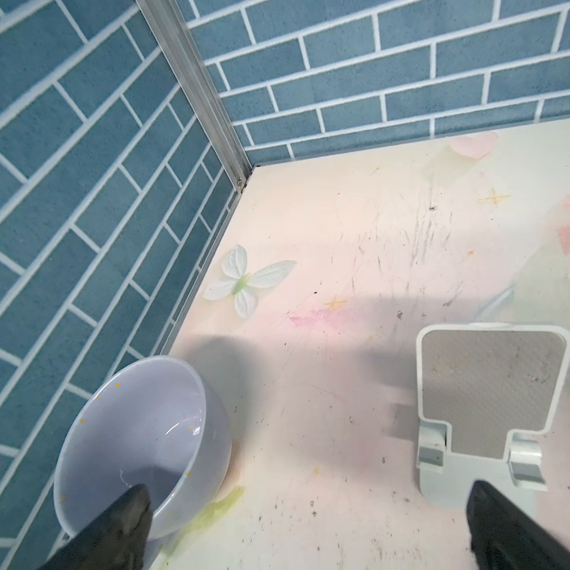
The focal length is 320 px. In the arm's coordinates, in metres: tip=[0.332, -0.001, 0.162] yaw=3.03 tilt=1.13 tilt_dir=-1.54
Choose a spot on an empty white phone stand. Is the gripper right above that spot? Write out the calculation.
Empty white phone stand: pixel (492, 394)
Where the gripper would land: (366, 536)
Offset right in the image: about 0.082 m
Offset up in the image: about 0.052 m
Image right, in the arm's axes = (cos(yaw), sin(yaw)) = (cos(3.03), sin(3.03)) = (-0.994, 0.111)
Image up, in the arm's axes = (-sin(yaw), cos(yaw)) = (-0.111, -0.994)
Move = offset right * image right + offset up * image up = 0.082 * (-0.994, 0.111) + 0.052 * (-0.111, -0.994) = (-0.087, -0.043) m
Target = tip + move = (0.332, -0.001) + (-0.087, -0.043) = (0.245, -0.044) m
Length of the move = sqrt((-0.087)^2 + (-0.043)^2) = 0.097 m
Lined up (within 0.02 m)? 0.097 >= 0.02, so no
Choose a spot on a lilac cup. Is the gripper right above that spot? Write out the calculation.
Lilac cup: pixel (138, 434)
Where the gripper would land: (366, 536)
Offset right in the image: about -0.188 m
Offset up in the image: about 0.073 m
Image right, in the arm's axes = (cos(yaw), sin(yaw)) = (cos(3.03), sin(3.03)) = (-0.994, 0.111)
Image up, in the arm's axes = (-sin(yaw), cos(yaw)) = (-0.111, -0.994)
Move = offset right * image right + offset up * image up = -0.188 * (-0.994, 0.111) + 0.073 * (-0.111, -0.994) = (0.179, -0.093) m
Target = tip + move = (0.332, -0.001) + (0.179, -0.093) = (0.511, -0.094) m
Length of the move = sqrt(0.179^2 + (-0.093)^2) = 0.202 m
Lined up (within 0.02 m)? 0.202 >= 0.02, so no
